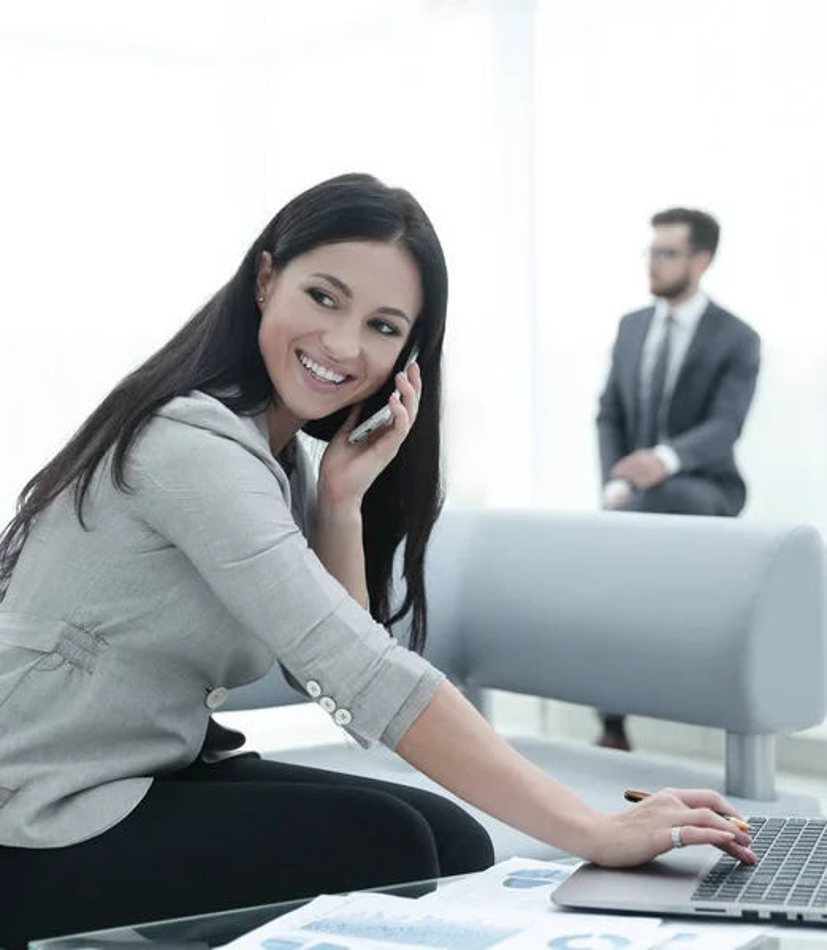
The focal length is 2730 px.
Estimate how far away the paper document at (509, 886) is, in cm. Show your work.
Edge pixels: (425, 898), (555, 907)
Physical size ≈ 12.3 cm
Size in the image = √((555 - 425)² + (907 - 898)²) = 130 px
Depth = focal length × physical size / size in the image = 2730 × 12.3 / 130 = 258.3 cm
